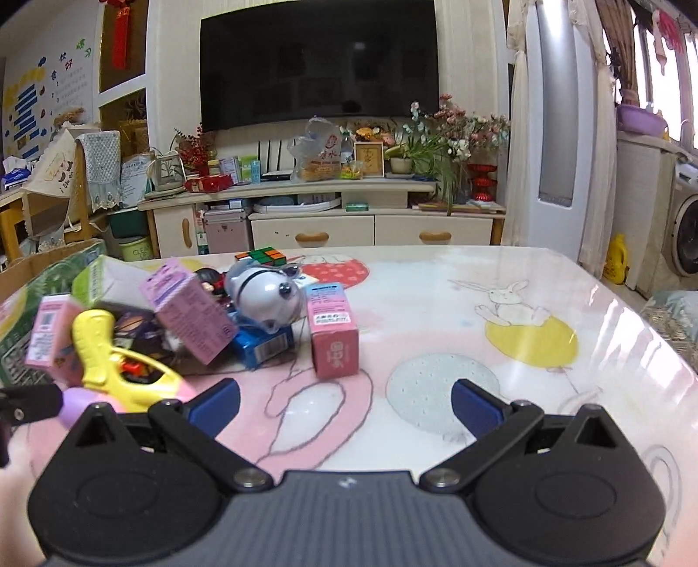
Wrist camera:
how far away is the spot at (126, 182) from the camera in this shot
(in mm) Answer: 1334 millimeters
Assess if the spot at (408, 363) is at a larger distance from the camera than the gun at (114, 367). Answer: yes
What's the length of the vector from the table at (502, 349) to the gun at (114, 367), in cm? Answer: 32.0 centimeters
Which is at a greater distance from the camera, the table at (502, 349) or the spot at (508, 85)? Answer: the spot at (508, 85)
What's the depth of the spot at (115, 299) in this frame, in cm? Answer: 24.0 centimeters
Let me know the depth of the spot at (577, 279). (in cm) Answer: 39.8 centimeters
